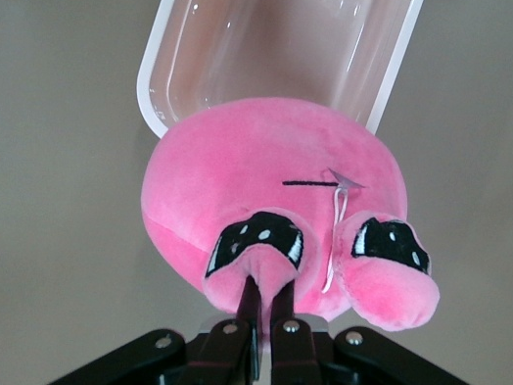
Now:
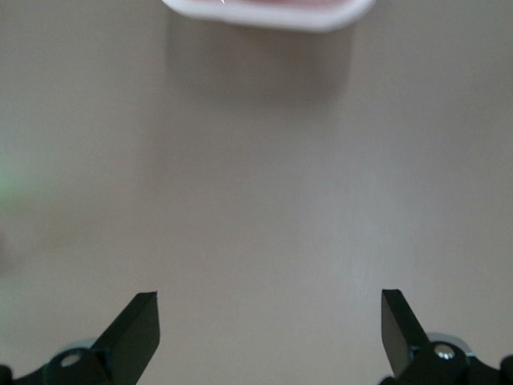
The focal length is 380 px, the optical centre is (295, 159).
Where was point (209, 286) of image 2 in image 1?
hidden
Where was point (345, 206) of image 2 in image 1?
hidden
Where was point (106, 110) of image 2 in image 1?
[57, 179]
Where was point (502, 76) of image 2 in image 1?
[449, 237]
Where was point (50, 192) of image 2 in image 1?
out of view
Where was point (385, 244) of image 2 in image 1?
hidden
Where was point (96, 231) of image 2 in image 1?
[14, 301]
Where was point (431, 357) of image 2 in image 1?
on the gripper
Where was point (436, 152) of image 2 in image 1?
hidden
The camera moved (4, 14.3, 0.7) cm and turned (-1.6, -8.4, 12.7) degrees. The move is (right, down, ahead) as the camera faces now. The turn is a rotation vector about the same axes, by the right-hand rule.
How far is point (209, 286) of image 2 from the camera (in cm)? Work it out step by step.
Match in image 1: hidden, so can't triangulate
Depth ≈ 55.1 cm
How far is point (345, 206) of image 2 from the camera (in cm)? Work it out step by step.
Match in image 1: hidden, so can't triangulate
Depth ≈ 52.2 cm
